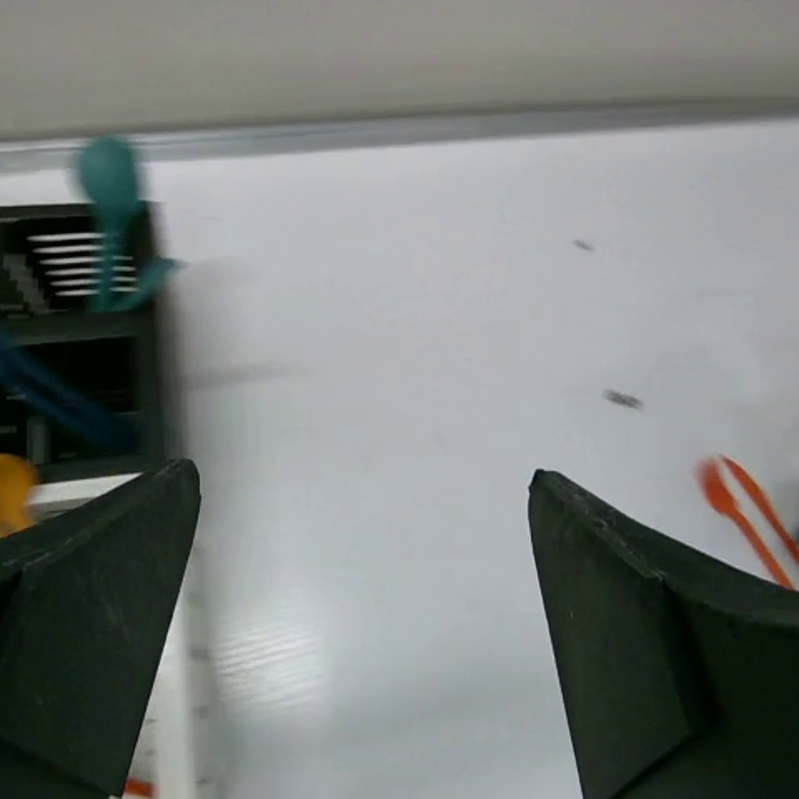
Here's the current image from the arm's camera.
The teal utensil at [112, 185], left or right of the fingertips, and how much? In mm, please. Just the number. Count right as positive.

-131

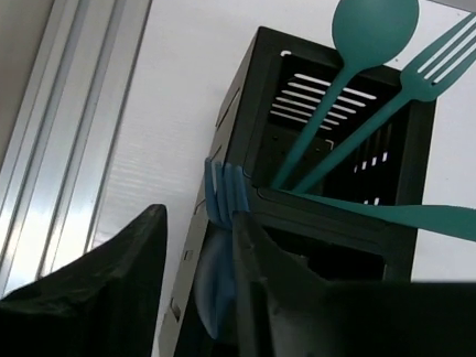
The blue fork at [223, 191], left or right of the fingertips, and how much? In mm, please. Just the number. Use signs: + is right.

+9

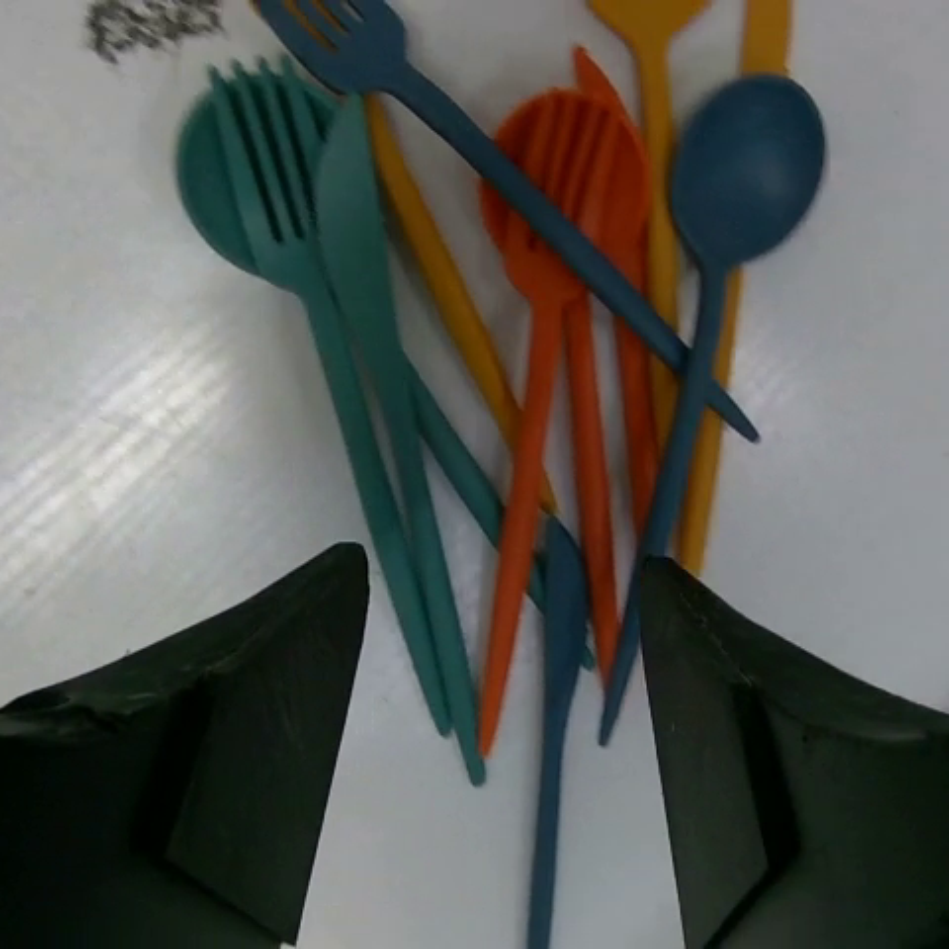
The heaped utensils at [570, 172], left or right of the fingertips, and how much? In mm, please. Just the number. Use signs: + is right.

+15

